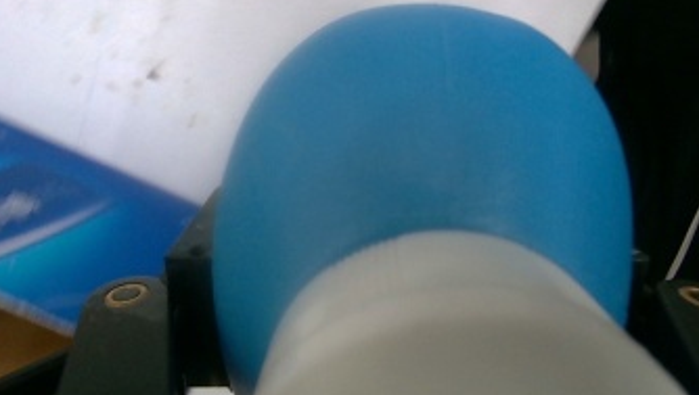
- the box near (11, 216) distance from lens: 0.239 m
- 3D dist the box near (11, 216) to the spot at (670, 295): 0.286 m
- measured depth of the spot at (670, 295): 0.085 m
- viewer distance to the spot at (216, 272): 0.092 m
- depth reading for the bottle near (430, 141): 0.078 m
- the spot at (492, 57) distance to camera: 0.085 m
